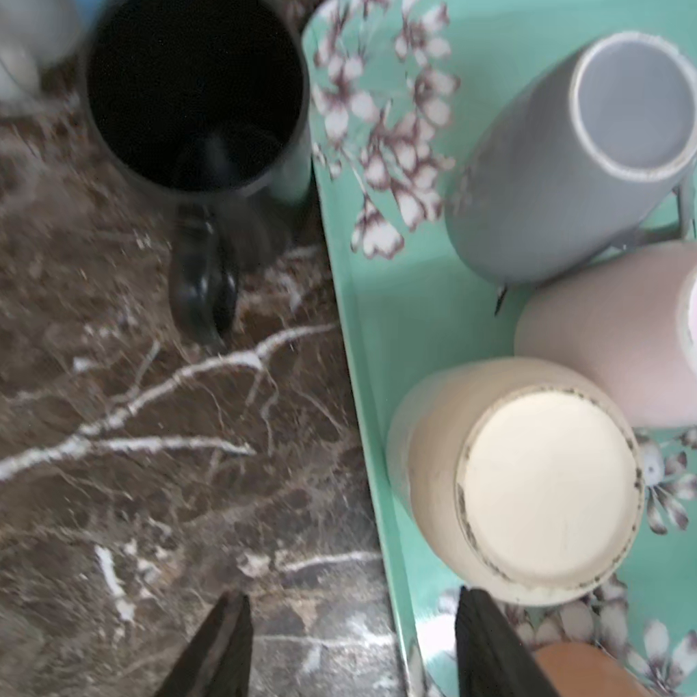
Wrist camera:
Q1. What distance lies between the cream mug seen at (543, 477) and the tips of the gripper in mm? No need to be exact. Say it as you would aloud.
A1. Ninety-two millimetres

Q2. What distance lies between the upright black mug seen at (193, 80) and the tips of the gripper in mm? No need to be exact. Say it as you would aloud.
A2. Two hundred twenty-two millimetres

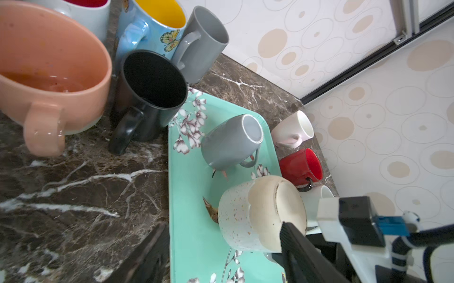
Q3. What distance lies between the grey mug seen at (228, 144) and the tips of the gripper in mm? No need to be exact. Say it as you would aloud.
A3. One hundred seventy-three millimetres

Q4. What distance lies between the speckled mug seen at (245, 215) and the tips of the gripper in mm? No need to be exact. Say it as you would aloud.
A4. One hundred ten millimetres

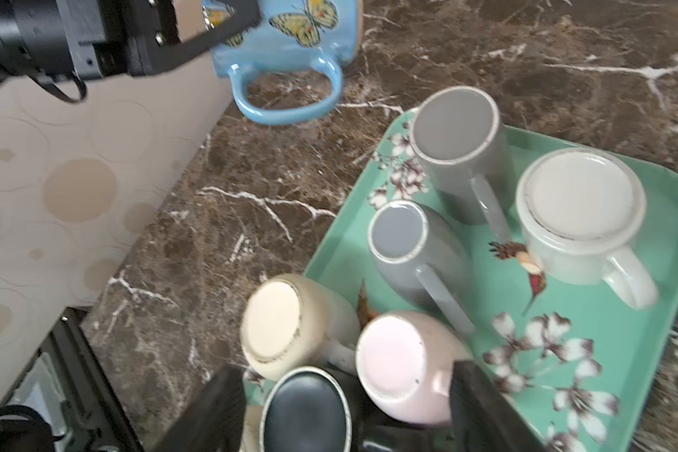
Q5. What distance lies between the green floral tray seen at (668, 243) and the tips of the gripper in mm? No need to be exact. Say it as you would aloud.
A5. Three hundred thirty-six millimetres

